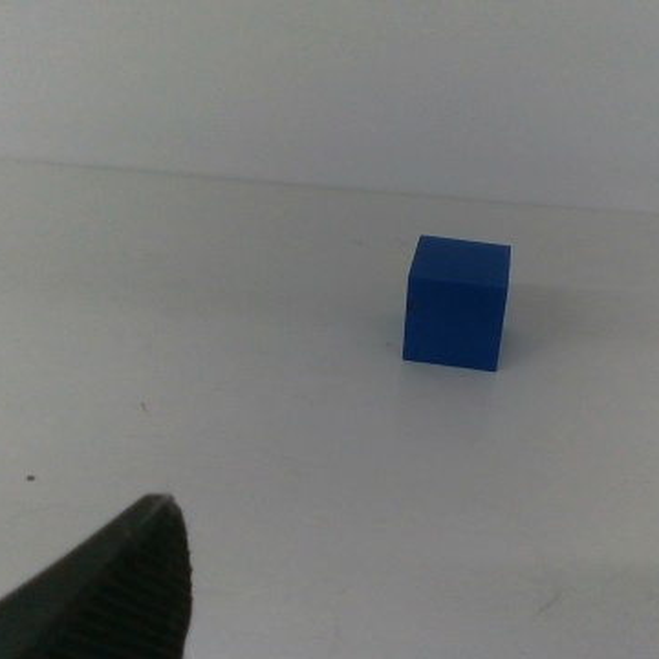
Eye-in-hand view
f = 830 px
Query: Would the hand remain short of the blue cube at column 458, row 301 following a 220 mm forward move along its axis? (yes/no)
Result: Yes
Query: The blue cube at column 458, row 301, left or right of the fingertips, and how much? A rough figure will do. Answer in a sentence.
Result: It's 21 mm to the right.
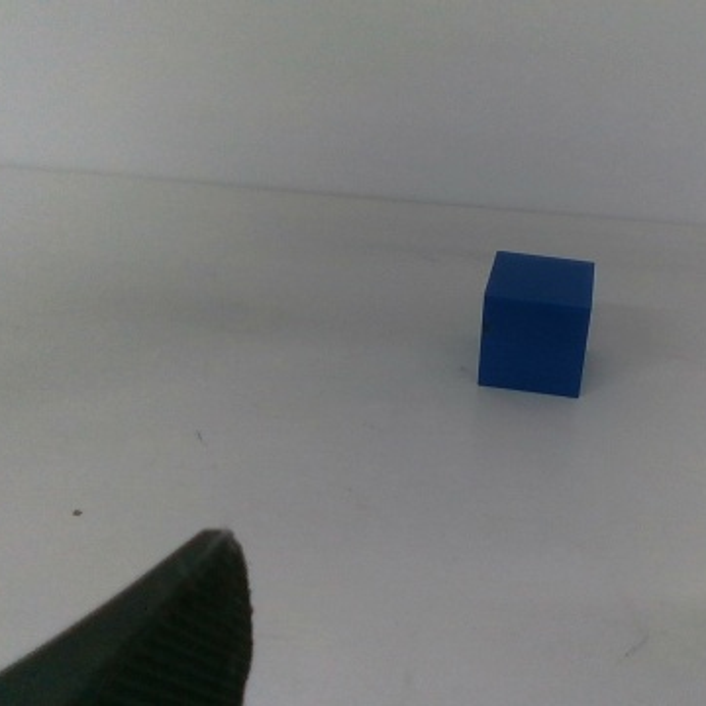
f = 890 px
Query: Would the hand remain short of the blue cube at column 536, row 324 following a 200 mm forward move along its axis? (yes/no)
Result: Yes
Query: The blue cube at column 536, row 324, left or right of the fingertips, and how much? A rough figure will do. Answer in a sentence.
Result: It's 20 mm to the right.
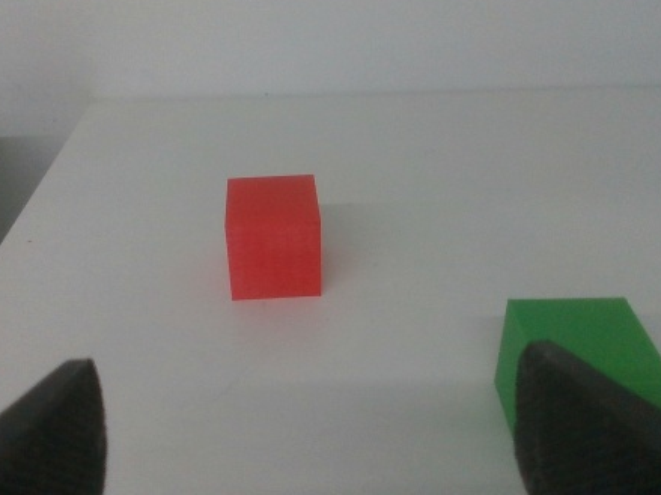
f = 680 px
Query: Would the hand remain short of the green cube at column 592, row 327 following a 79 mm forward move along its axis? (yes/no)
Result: Yes
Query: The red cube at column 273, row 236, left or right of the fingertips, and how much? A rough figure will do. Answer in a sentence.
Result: It's 14 mm to the left.
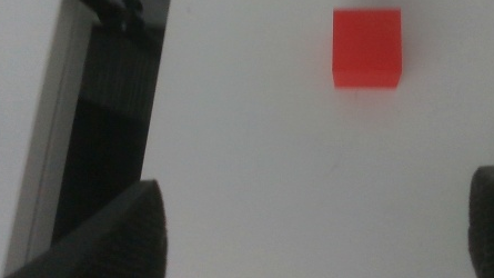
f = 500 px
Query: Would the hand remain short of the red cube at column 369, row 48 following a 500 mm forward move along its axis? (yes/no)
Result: No
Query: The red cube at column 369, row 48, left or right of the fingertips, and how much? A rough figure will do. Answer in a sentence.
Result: It's 41 mm to the right.
